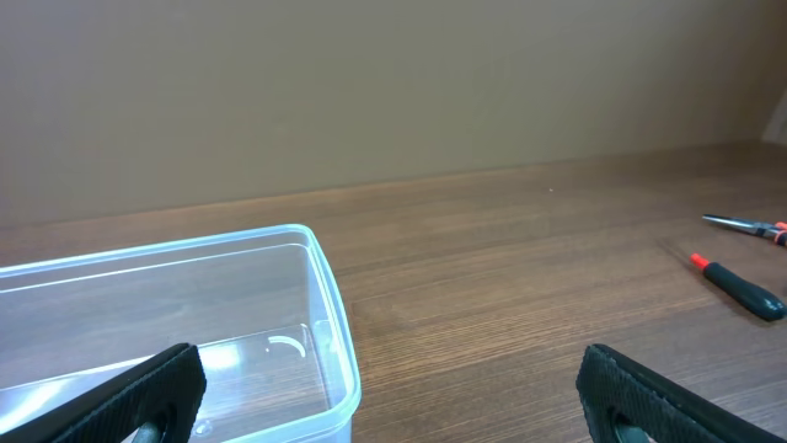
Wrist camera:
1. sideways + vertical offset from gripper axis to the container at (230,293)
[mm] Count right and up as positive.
(-133, -122)
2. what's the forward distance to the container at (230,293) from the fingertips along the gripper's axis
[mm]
195
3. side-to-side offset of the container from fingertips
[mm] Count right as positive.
-133
